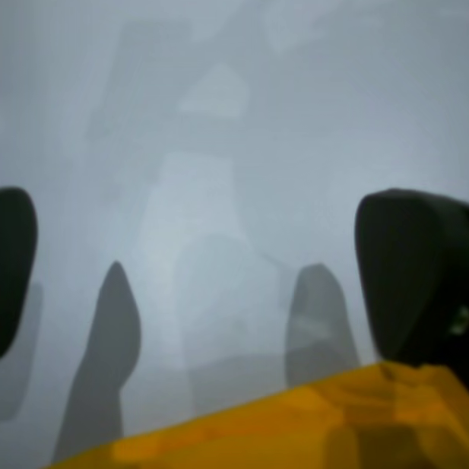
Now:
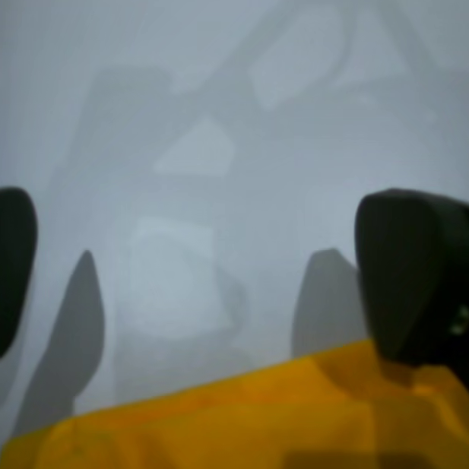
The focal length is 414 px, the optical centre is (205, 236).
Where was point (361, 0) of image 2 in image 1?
[346, 28]
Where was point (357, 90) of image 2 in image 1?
[344, 122]
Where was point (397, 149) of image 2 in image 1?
[382, 181]
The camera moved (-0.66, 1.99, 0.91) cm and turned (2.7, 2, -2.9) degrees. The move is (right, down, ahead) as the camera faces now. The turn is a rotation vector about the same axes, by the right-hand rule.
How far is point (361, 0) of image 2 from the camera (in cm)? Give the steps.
Same point in image 1: (346, 28)
Lens distortion: small
Without the rotation = (346, 28) rotated by (-2.7, -2, 2.9) degrees = (337, 61)
Disparity in y = 61 - 0 = 61 px
Pixels from centre = 61 - 236 = -175 px
Depth = (focal length · move down - pixels from centre · move ahead) / disparity = (414 · 1.99 - (-175) · 0.91) / 61 = (823.86 - (-159.25)) / 61 = 983.11 / 61 = 16.1 cm
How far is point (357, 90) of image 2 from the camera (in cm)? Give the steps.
Same point in image 1: (344, 122)
Lens distortion: small
Without the rotation = (344, 122) rotated by (-2.7, -2, 2.9) degrees = (332, 150)
Disparity in y = 150 - 90 = 60 px
Pixels from centre = 150 - 236 = -86 px
Depth = (focal length · move down - pixels from centre · move ahead) / disparity = (414 · 1.99 - (-86) · 0.91) / 60 = (823.86 - (-78.26)) / 60 = 902.12 / 60 = 15.0 cm
